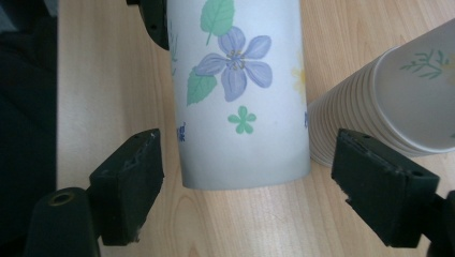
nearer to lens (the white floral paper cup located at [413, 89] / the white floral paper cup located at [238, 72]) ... The white floral paper cup located at [238, 72]
